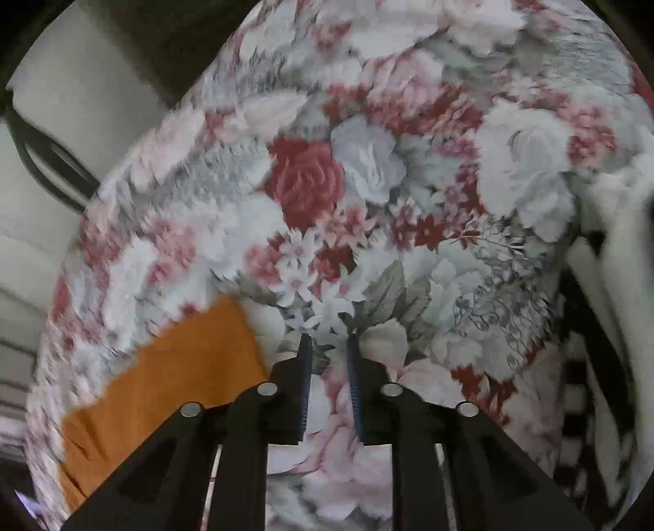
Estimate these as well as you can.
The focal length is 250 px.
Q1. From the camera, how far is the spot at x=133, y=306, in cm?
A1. ~15.3 cm.

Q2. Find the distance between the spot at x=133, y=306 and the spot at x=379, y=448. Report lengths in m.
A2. ~0.194 m.

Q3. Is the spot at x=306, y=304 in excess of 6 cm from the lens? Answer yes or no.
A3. Yes.

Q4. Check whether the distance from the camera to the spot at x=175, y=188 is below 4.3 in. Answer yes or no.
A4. No.

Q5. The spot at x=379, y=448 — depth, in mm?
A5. ~96 mm.

